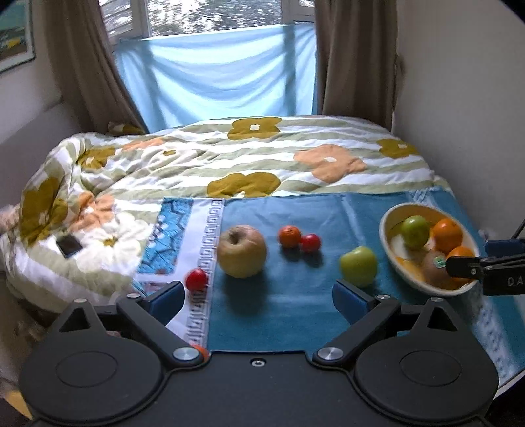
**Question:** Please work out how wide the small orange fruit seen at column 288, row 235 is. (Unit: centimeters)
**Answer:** 3.5

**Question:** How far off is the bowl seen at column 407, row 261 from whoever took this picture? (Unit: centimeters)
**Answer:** 33.2

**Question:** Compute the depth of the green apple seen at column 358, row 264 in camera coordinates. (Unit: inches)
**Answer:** 11.6

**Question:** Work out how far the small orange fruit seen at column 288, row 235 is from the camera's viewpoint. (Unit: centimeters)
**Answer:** 36.5

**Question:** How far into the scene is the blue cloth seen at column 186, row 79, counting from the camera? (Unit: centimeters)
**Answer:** 133.3

